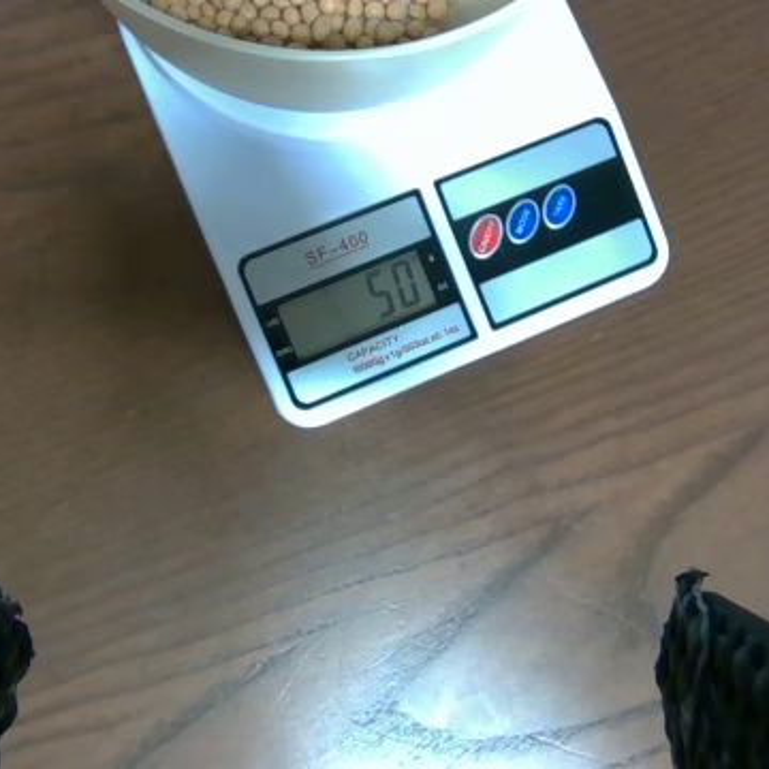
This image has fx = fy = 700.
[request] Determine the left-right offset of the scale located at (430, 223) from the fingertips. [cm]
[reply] 2.9 to the right
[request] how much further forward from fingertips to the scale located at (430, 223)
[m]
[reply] 0.167
